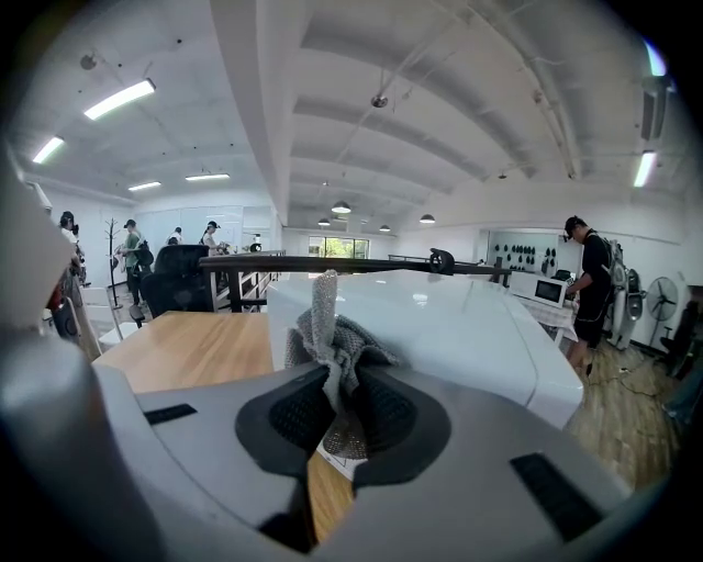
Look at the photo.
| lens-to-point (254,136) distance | 1.2m |
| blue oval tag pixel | not in frame |
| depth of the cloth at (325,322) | 0.1m |
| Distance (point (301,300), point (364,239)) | 6.5m |
